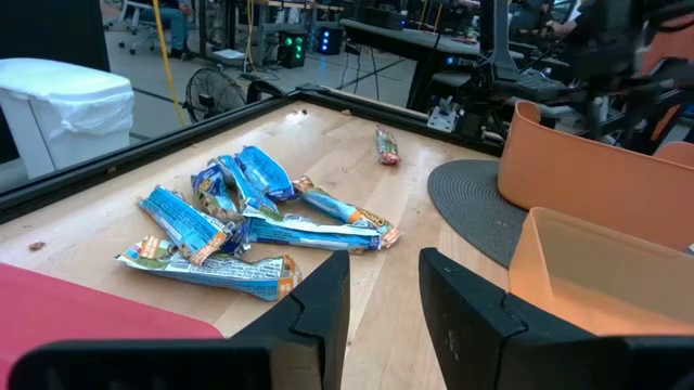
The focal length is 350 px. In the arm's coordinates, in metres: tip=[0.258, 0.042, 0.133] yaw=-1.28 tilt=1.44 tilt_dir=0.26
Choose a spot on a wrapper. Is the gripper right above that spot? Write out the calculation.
Wrapper: at (343, 211)
Where the gripper would land: below the picture
Gap right in the picture: about 0.005 m
Gap up in the picture: about 0.227 m
Picture right, in the arm's axes = (cos(yaw), sin(yaw)) = (cos(-1.28), sin(-1.28)) = (0.287, -0.958)
Picture up, in the arm's axes = (-sin(yaw), cos(yaw)) = (0.958, 0.287)
Move = gap right * picture right + gap up * picture up = 0.005 * (0.287, -0.958) + 0.227 * (0.958, 0.287) = (0.219, 0.060) m
Target = tip + move = (0.258, 0.042) + (0.219, 0.060) = (0.477, 0.102) m
Length of the move = sqrt(0.219^2 + 0.060^2) = 0.227 m
Lined up (within 0.02 m)? 0.227 >= 0.02, so no
